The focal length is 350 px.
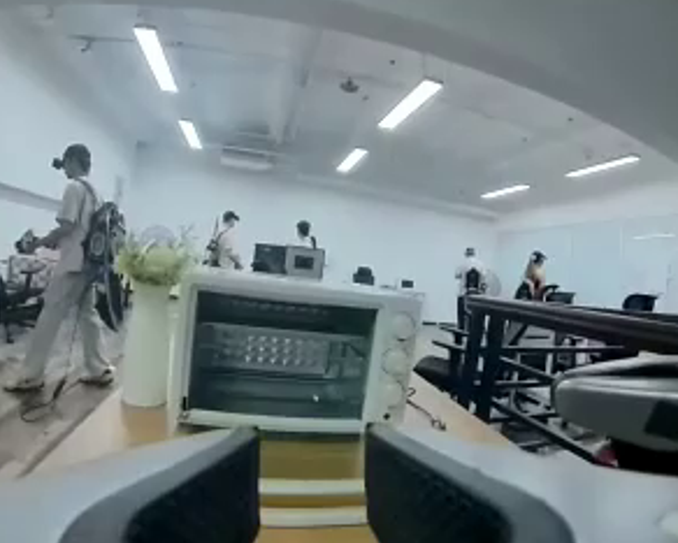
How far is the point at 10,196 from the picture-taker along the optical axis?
8.737 ft

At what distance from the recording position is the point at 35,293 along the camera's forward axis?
9.646ft

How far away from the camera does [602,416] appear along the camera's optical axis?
0.18m

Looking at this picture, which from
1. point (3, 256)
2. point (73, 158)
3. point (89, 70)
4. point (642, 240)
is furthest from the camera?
point (642, 240)

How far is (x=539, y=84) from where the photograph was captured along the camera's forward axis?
66.05 inches

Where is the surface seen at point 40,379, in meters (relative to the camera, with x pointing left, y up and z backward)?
(2.116, -0.800, -1.955)

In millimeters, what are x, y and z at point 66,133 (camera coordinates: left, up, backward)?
(3301, 1671, -3351)

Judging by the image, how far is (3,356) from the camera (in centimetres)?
215.8

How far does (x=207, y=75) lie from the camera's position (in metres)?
4.01

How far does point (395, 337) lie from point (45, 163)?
443.0 centimetres

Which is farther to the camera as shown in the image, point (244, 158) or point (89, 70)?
point (244, 158)

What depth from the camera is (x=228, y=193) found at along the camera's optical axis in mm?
5607

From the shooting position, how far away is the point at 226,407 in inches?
23.69

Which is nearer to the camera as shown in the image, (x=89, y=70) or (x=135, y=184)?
(x=89, y=70)

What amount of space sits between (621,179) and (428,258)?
143.35 inches

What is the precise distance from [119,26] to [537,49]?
3.79 metres

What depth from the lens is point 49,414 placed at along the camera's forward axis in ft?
5.42

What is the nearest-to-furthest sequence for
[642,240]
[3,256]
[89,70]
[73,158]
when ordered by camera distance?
[73,158] → [3,256] → [89,70] → [642,240]

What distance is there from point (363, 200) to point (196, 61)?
11.483ft

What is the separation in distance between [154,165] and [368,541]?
622.9 centimetres

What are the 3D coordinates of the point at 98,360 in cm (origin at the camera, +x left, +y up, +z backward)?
(180.7, -69.7, -226.8)

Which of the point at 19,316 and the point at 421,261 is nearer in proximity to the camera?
the point at 19,316

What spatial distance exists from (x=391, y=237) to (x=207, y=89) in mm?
3859
